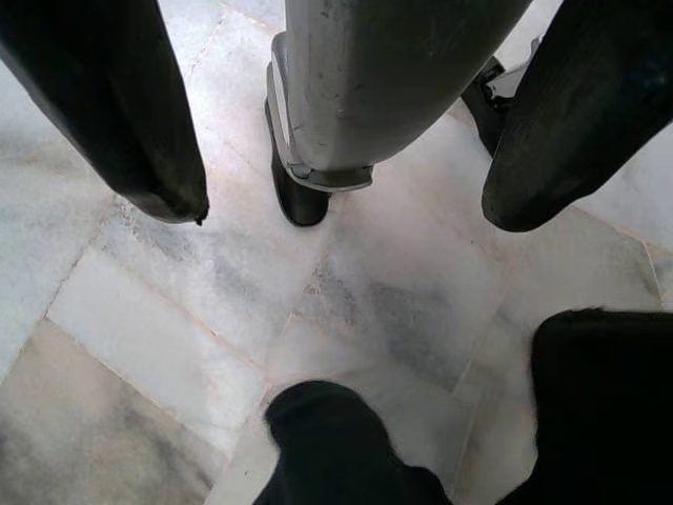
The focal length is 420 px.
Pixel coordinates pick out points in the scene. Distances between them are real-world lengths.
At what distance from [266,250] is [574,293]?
445 mm

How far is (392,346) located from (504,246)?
0.700ft

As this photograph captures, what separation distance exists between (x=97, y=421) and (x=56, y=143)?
36.4cm

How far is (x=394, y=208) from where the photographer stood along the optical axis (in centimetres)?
58.2

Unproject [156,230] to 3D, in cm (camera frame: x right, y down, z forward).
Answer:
(-23.9, -4.0, 55.1)

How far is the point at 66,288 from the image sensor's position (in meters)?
0.54

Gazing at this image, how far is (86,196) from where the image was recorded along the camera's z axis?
54.2 cm

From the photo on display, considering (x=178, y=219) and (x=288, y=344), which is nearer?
(x=178, y=219)

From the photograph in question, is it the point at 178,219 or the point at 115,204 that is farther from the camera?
the point at 115,204

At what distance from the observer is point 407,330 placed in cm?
58.1

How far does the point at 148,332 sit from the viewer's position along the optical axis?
21.58 inches

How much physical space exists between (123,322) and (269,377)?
0.20 metres

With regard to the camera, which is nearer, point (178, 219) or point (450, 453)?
point (178, 219)

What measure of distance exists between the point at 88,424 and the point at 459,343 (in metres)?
0.50

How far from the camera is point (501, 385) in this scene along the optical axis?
1.948 feet

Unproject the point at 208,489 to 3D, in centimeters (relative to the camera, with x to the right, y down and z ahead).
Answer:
(-17.1, 30.2, 55.3)

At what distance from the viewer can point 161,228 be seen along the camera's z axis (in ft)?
1.81

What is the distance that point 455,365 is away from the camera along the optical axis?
587 mm

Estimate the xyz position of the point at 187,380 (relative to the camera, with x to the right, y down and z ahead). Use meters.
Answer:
(-0.198, 0.157, 0.552)

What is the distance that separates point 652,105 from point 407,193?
20.41 inches

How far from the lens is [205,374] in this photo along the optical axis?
554 mm
